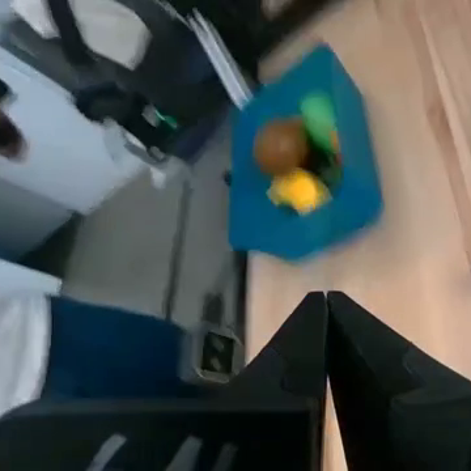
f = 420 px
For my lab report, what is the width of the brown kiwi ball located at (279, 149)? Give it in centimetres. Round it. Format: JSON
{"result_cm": 5}

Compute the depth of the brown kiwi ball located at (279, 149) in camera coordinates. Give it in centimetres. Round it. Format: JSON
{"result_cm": 38}

